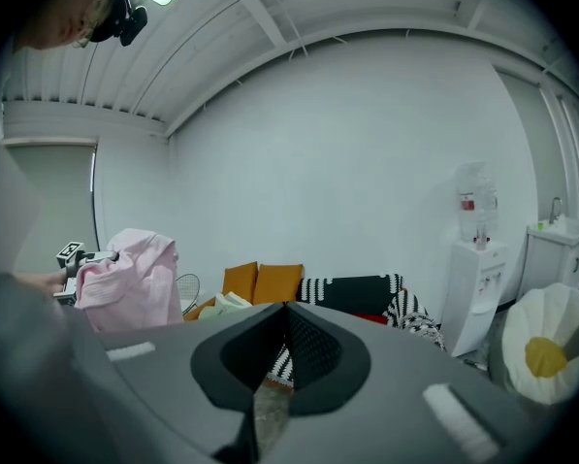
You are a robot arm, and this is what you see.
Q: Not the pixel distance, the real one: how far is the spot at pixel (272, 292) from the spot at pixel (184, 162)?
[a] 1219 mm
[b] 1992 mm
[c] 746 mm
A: b
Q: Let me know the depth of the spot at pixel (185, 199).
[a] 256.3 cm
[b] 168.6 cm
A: b
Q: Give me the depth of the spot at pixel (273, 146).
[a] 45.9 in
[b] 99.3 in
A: a
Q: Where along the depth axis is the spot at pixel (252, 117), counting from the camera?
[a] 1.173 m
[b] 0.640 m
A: a
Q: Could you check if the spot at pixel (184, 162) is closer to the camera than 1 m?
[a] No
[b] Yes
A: a
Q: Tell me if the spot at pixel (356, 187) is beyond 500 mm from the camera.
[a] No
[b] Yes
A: b
